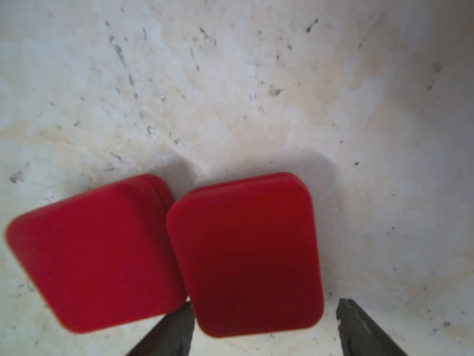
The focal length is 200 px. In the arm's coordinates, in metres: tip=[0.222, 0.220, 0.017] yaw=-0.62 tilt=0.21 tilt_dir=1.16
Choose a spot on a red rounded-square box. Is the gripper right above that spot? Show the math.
Red rounded-square box: at (240, 226)
Where the gripper would land: (267, 301)
Error right in the image ≈ -0.009 m
Error up in the image ≈ 0.042 m
Image right, in the arm's axes = (cos(yaw), sin(yaw)) = (cos(-0.62), sin(-0.62)) = (0.814, -0.581)
Image up, in the arm's axes = (-sin(yaw), cos(yaw)) = (0.581, 0.814)
Move = error right · image right + error up · image up = -0.009 · (0.814, -0.581) + 0.042 · (0.581, 0.814) = (0.017, 0.039) m
New position = tip + move = (0.222, 0.220) + (0.017, 0.039) = (0.239, 0.259) m
Distance to move = √(0.017² + 0.039²) = 0.043 m
Lined up (within 0.02 m)? 0.043 ≥ 0.02, so no
